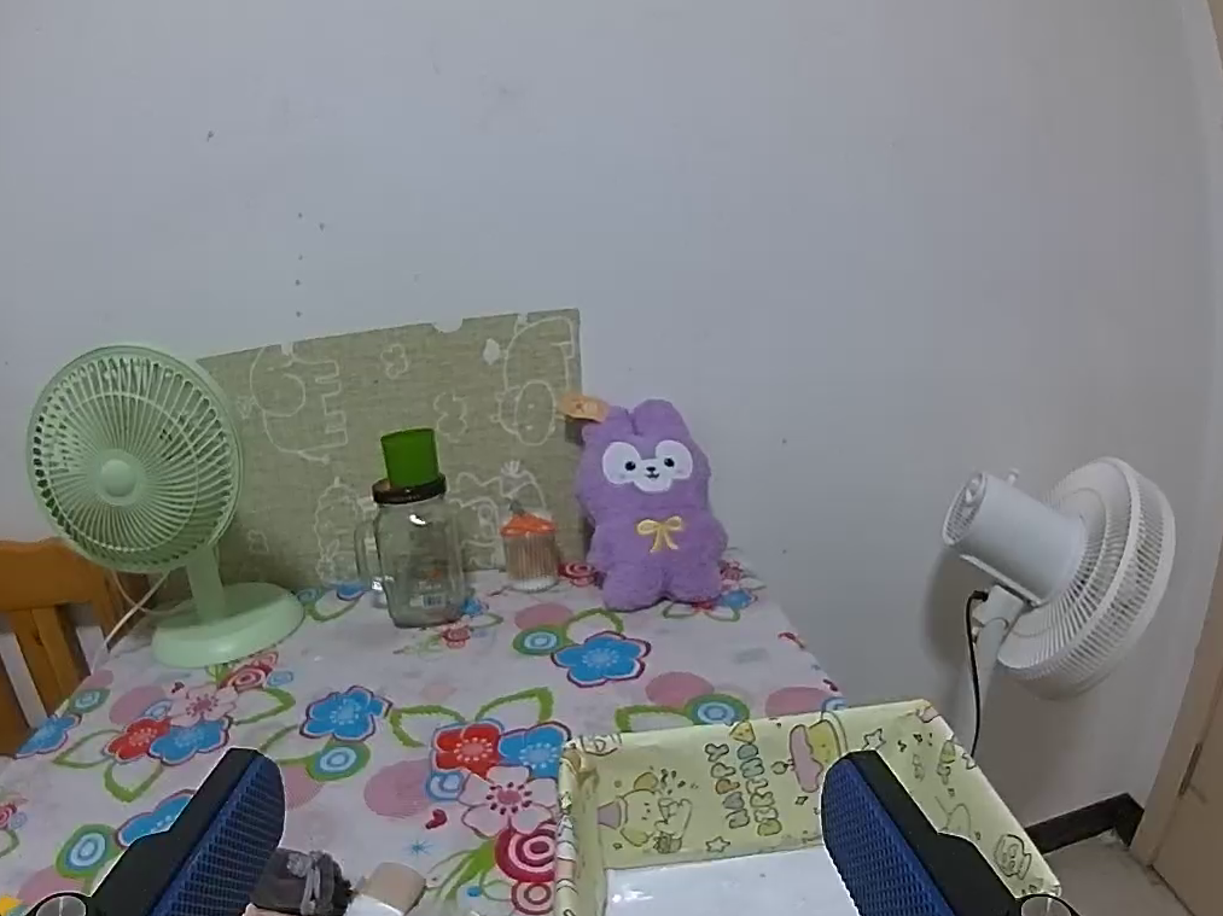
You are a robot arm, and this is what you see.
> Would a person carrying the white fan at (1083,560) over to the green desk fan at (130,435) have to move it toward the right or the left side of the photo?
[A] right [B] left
B
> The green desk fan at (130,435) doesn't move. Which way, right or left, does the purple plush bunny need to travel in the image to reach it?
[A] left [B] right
A
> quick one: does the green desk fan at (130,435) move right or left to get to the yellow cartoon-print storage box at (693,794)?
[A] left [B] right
B
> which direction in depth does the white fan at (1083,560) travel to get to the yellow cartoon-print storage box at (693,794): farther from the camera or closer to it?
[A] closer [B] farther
A
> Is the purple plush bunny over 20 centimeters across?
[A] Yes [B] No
B
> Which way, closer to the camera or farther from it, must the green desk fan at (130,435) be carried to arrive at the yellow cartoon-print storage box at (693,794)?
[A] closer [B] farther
A
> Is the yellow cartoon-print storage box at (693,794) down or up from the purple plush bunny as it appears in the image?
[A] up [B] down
B
